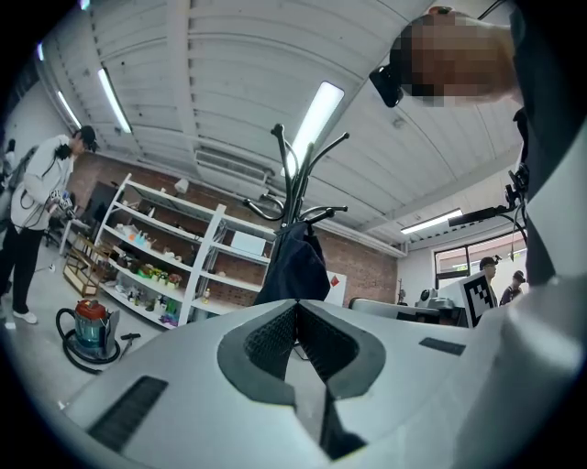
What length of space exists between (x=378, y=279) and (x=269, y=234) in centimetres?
329.0

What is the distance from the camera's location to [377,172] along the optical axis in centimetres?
178.5

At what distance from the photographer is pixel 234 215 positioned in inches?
96.77

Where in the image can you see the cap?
(293, 263)

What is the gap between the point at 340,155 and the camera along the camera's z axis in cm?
170.5

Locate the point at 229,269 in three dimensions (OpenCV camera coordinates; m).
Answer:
(-1.082, 0.647, 2.160)

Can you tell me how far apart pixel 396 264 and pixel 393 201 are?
2.767 meters

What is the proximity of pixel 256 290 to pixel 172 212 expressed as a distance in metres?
2.045

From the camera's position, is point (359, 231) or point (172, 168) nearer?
point (172, 168)

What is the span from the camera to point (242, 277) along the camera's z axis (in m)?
2.202

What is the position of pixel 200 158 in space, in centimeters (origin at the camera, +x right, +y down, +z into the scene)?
(-150.6, -115.1, 184.1)

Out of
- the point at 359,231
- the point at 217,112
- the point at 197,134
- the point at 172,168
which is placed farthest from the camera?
the point at 359,231

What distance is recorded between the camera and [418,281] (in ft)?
10.174

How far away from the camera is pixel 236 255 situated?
219.4 cm

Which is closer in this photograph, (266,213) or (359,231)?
(266,213)

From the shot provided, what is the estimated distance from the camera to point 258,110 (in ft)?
4.287

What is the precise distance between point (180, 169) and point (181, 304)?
2.562 metres

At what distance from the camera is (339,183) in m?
2.228
